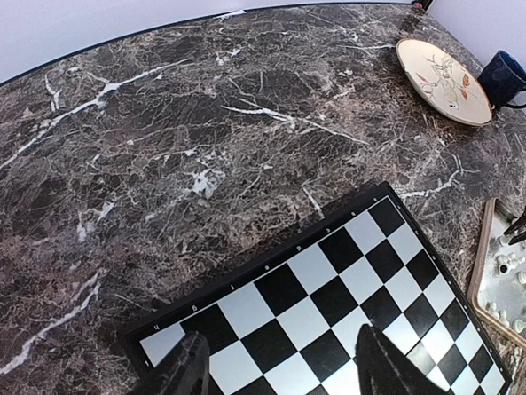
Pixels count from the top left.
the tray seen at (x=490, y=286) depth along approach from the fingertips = 15.1 cm
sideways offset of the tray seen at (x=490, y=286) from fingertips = 25.1 cm right
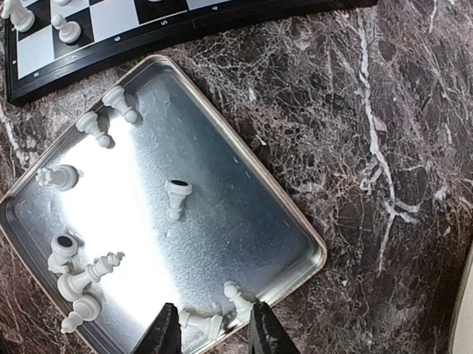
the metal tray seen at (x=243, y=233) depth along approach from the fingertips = 7.7 cm
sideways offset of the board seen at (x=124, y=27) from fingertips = 5.9 cm left
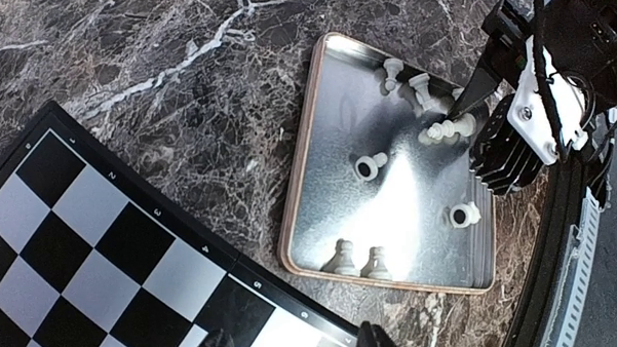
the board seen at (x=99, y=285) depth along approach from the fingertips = 5.0 cm
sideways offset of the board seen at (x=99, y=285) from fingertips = 9.9 cm left
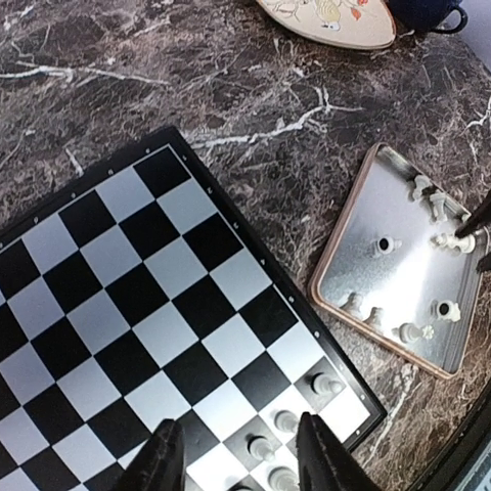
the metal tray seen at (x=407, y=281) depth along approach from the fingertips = 18.7 cm
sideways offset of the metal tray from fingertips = 15.1 cm right
